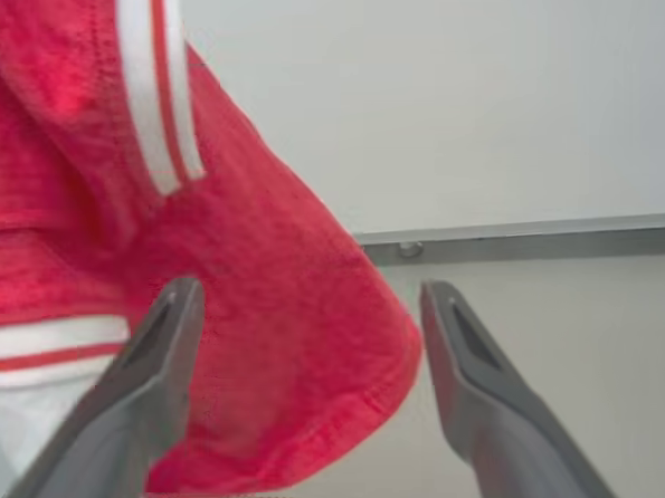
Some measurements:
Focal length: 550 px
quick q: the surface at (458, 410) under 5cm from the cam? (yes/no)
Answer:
No
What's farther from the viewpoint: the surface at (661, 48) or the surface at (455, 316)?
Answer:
The surface at (661, 48)
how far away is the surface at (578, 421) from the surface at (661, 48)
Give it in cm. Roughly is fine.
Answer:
37cm
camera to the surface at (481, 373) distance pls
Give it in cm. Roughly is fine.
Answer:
8cm
